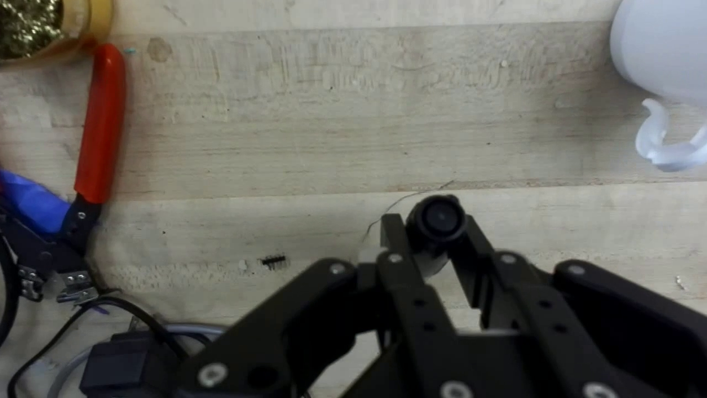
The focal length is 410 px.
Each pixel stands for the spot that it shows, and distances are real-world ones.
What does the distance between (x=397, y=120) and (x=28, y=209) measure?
223mm

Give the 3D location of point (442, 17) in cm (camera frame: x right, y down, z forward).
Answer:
(4.4, -9.3, 20.6)

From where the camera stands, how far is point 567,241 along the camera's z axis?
0.265 m

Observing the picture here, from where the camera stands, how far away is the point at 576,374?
0.240 feet

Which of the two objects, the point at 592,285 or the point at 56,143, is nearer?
the point at 592,285

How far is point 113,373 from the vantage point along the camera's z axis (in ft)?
0.799

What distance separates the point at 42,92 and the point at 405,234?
20.9cm

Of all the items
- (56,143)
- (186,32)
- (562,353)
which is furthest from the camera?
(56,143)

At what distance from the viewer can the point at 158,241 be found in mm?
257

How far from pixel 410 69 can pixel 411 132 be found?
0.113ft

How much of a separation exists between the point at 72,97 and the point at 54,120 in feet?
0.060

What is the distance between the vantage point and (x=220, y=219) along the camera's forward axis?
0.825 ft

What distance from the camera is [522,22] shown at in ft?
0.681

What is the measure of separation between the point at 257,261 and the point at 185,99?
10.9 cm

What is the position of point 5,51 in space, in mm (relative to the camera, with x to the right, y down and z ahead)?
(-140, -59, 162)

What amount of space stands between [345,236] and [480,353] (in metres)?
0.172

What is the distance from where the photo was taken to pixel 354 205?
249 mm

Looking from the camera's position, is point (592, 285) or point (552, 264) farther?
point (552, 264)

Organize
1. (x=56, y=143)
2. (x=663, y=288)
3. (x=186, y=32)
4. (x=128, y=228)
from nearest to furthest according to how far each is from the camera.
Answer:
(x=186, y=32) → (x=56, y=143) → (x=128, y=228) → (x=663, y=288)

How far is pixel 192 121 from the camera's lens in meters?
0.225

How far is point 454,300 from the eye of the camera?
28.6 cm

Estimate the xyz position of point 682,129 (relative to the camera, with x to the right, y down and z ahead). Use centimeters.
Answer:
(18.9, -4.1, 23.4)

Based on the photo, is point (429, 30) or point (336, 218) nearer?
point (429, 30)
